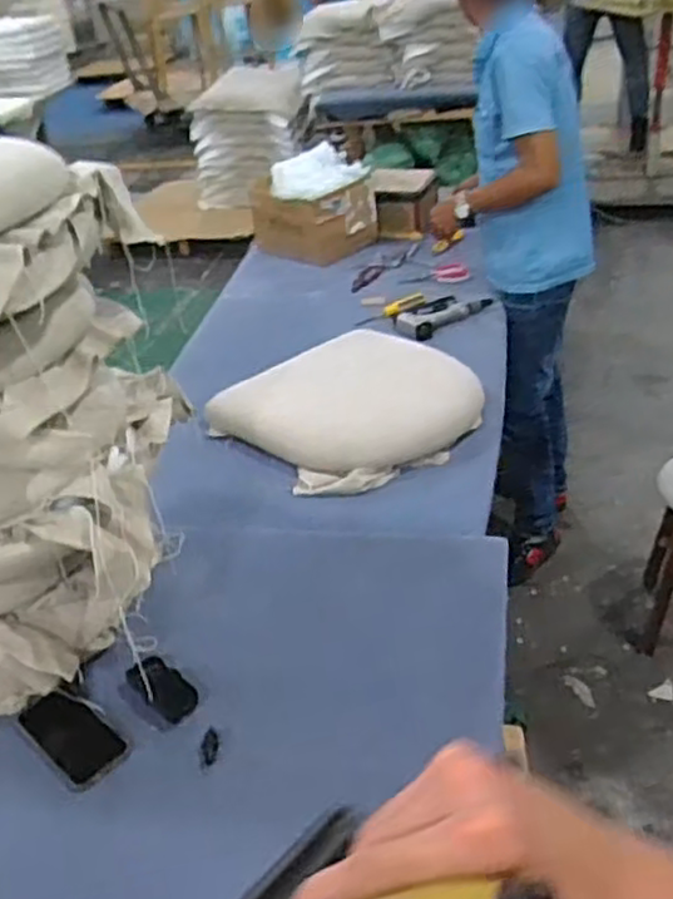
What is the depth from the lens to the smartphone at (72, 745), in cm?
105.1
